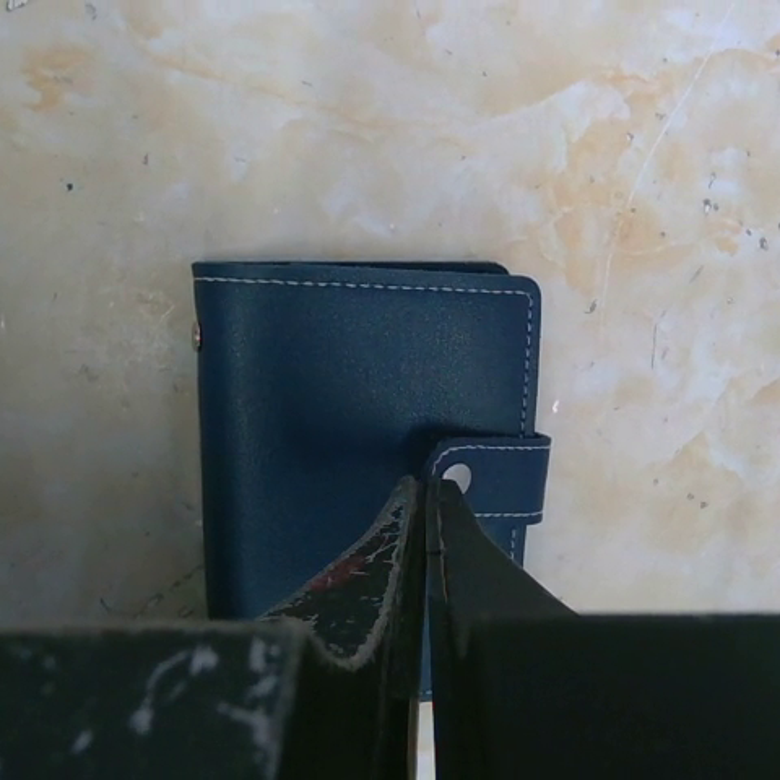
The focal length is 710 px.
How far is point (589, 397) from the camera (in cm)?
18.9
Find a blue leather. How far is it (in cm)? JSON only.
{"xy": [369, 361], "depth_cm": 15.9}
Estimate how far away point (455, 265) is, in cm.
17.3
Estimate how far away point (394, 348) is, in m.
0.160
